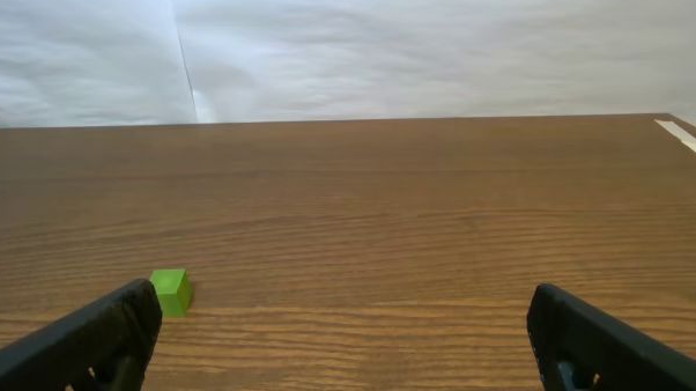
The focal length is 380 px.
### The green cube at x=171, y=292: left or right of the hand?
left

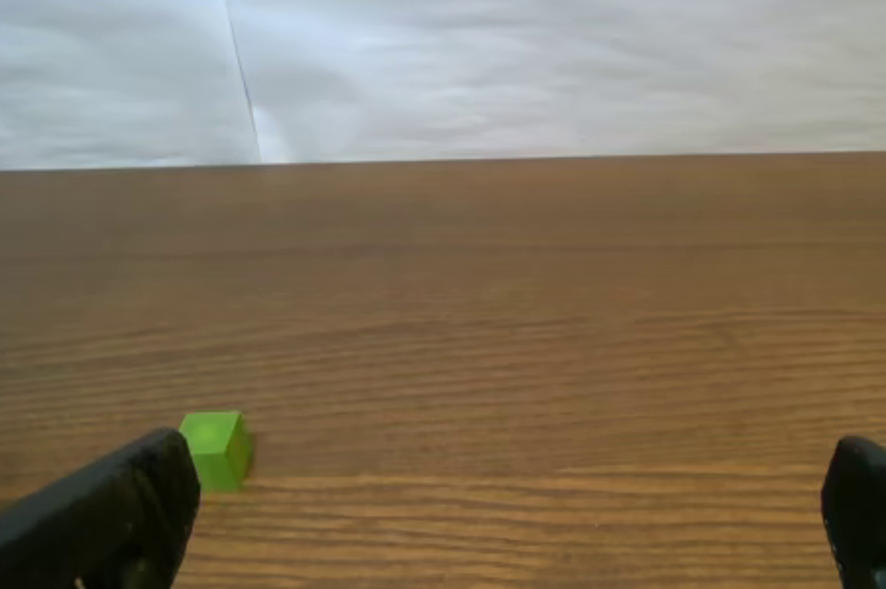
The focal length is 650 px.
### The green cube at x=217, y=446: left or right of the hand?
left

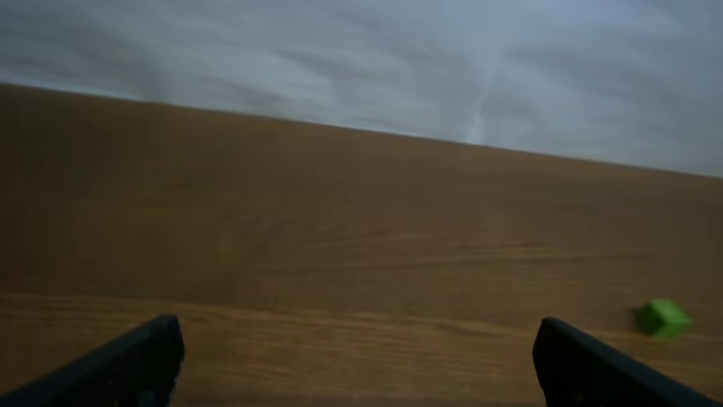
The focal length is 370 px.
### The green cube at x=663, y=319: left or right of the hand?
right

